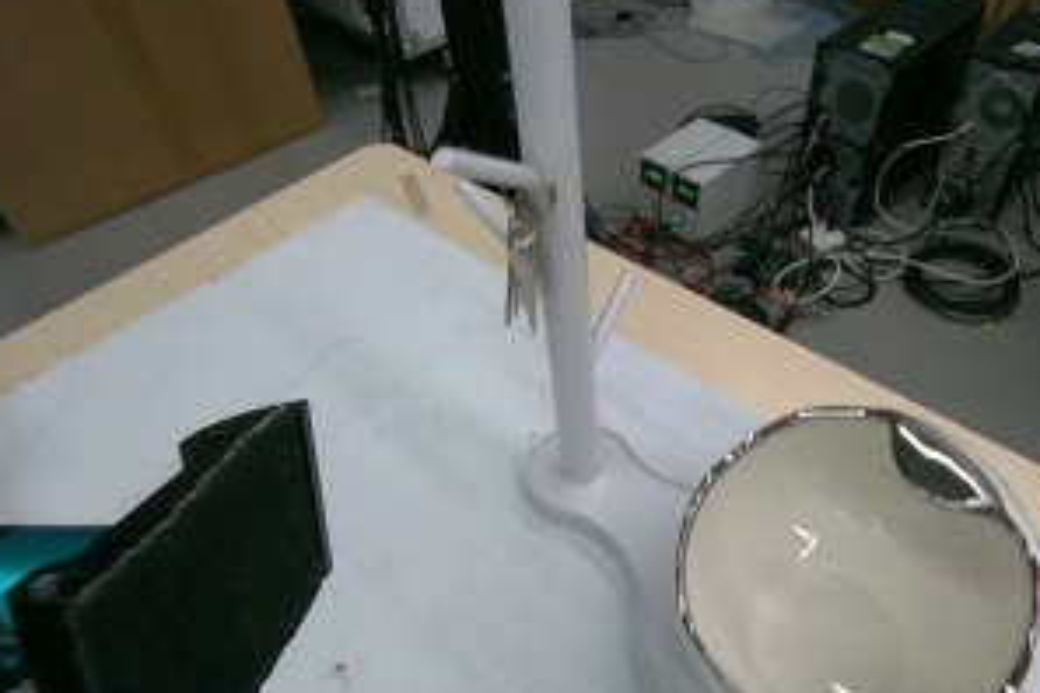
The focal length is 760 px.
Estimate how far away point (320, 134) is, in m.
1.996
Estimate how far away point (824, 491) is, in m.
0.321
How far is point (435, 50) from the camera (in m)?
2.212
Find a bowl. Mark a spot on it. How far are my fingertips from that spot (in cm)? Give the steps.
Where the fingertips would meet: pixel (662, 442), depth ≈ 11.2 cm
Bowl: pixel (856, 572), depth ≈ 32.8 cm
Ahead = object depth - fingertip depth = 32.8 - 11.2 = 21.6 cm
Right of the fingertips ≈ 10.1 cm
Down from the fingertips ≈ 6.9 cm
Straight-line distance = √(ahead² + right² + down²) = √(21.6² + 10.1² + 6.9²) = 24.8 cm
